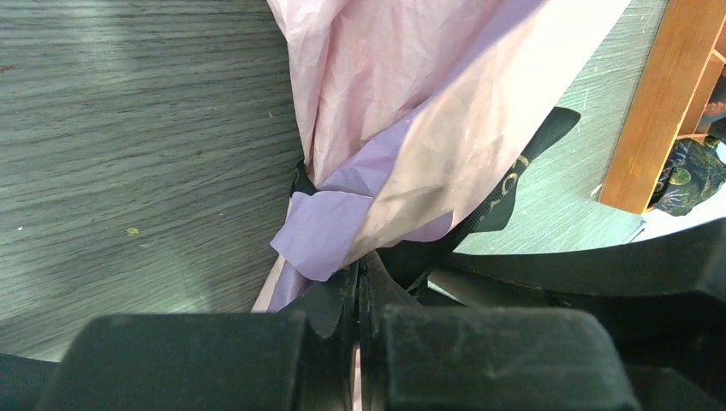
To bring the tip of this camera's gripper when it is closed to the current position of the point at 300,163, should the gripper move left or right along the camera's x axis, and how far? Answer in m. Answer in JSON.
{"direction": "left", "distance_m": 0.024}

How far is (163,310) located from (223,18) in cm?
10.9

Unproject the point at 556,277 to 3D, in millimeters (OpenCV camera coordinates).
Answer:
(59, 21, 112)

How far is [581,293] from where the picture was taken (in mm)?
102

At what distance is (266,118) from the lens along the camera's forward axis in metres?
0.142

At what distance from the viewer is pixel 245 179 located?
5.71 inches

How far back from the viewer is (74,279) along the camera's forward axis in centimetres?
11.9

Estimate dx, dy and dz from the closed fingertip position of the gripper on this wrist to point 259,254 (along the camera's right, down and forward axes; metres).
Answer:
(-0.042, 0.003, 0.012)

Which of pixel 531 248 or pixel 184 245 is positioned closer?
pixel 184 245

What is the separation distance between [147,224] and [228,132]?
0.043m

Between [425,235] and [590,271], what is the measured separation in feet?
0.160

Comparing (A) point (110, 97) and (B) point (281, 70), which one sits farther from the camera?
(B) point (281, 70)

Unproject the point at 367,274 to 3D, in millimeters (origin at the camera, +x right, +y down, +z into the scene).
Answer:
(1, 19, 107)

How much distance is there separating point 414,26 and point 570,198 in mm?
337

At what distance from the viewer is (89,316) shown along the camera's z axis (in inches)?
4.93

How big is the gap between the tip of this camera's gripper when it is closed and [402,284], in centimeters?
2.3

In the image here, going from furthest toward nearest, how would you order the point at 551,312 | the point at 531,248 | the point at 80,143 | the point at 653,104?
the point at 653,104, the point at 531,248, the point at 80,143, the point at 551,312

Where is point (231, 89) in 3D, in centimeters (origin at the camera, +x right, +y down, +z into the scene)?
(-4.6, -4.2, 13.0)

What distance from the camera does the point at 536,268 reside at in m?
0.121

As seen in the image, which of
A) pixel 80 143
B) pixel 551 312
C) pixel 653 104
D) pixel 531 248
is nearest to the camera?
pixel 551 312

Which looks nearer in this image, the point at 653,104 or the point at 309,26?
the point at 309,26

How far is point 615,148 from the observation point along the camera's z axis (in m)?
0.419

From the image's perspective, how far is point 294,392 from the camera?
3.4cm

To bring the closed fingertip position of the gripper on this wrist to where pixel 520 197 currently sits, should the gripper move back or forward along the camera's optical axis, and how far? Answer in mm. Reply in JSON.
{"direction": "forward", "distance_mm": 157}

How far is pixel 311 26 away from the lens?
118mm

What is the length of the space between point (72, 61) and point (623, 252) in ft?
0.525

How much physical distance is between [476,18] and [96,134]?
4.63 inches
